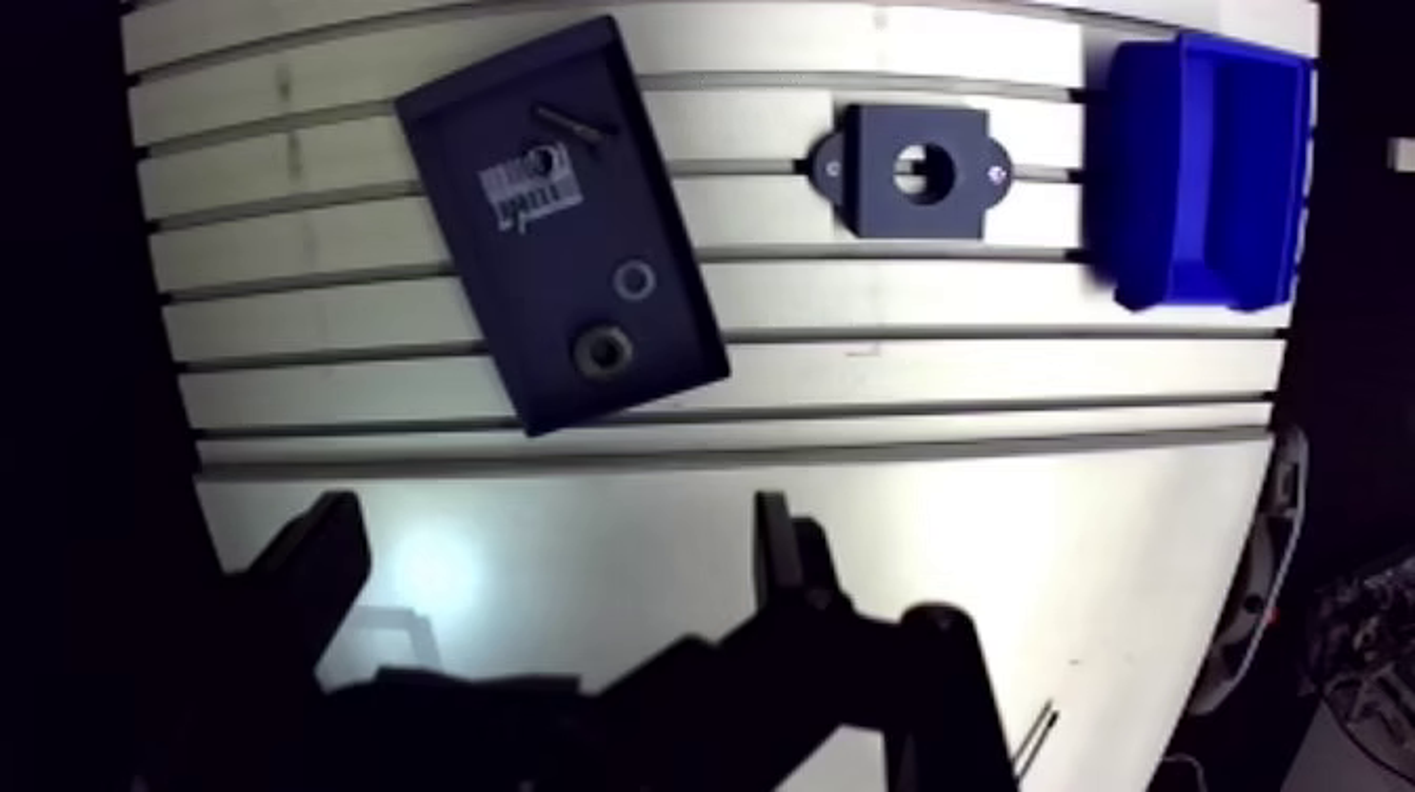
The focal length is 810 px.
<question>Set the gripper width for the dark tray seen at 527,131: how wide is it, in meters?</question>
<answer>To fit around the dark tray seen at 527,131, the fingers should spread 0.127 m.</answer>
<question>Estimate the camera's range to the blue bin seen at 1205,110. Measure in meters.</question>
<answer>The image puts the blue bin seen at 1205,110 at a depth of 0.417 m.</answer>
